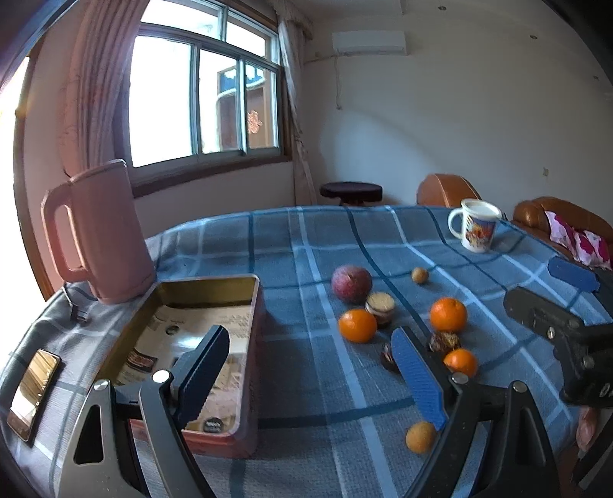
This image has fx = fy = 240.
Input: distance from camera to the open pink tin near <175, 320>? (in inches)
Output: 10.5
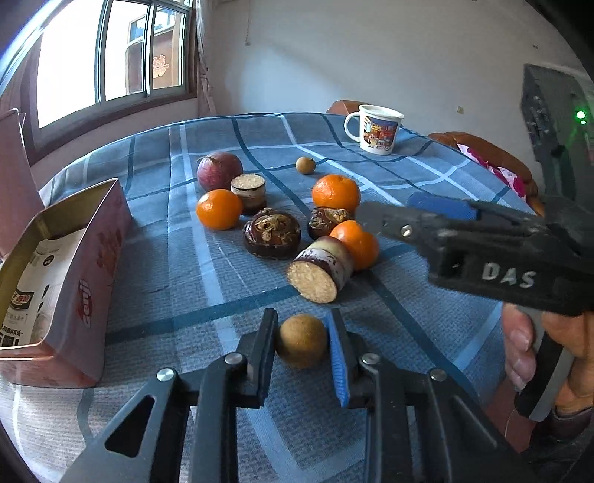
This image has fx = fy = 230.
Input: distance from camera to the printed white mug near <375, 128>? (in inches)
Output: 15.4
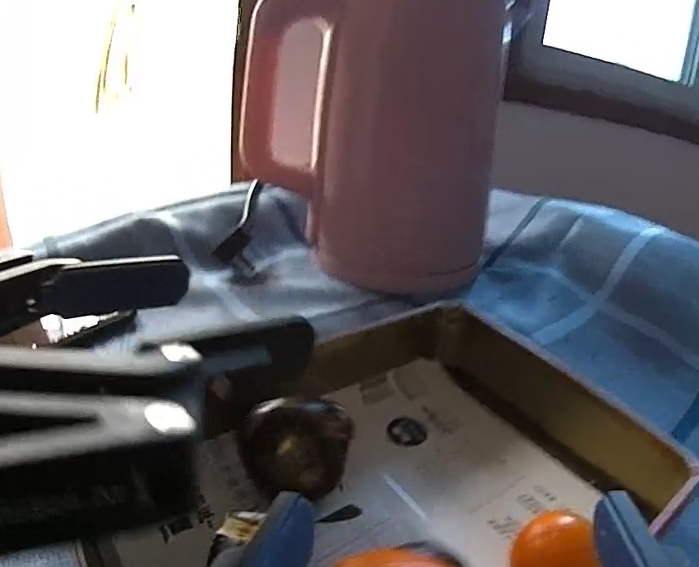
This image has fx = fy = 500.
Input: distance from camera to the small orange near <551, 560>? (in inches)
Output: 5.2
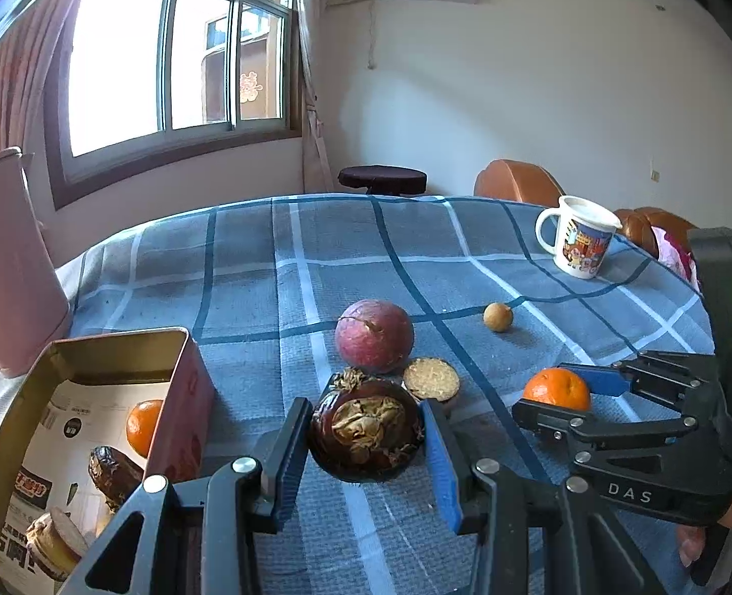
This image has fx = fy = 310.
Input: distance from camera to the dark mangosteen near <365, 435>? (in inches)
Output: 3.7
